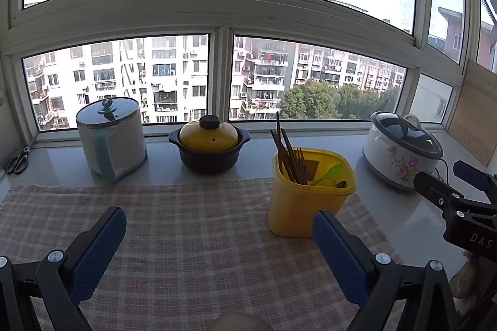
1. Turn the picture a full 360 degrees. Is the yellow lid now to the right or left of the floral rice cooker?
left
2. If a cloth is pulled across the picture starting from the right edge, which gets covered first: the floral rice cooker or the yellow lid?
the floral rice cooker
